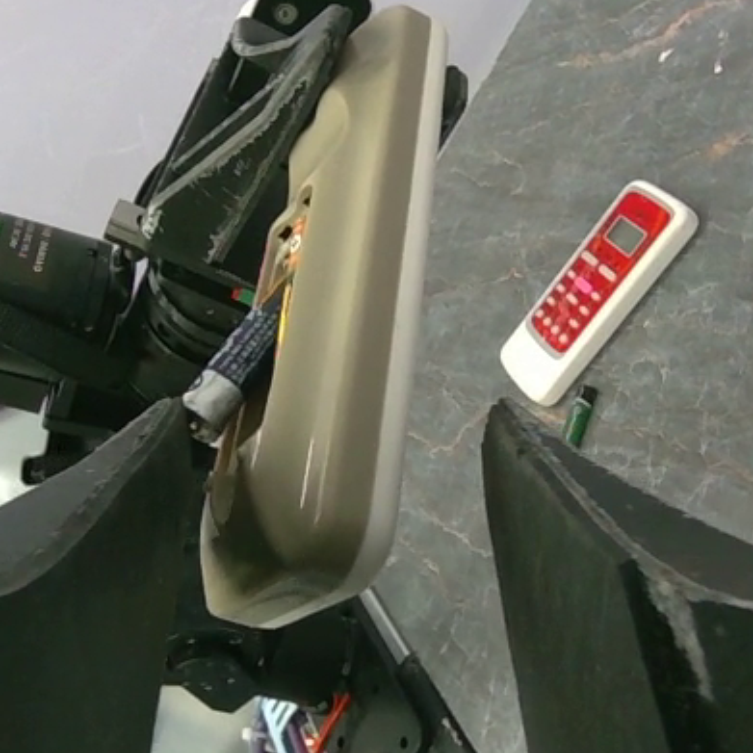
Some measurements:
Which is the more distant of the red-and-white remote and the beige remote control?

the red-and-white remote

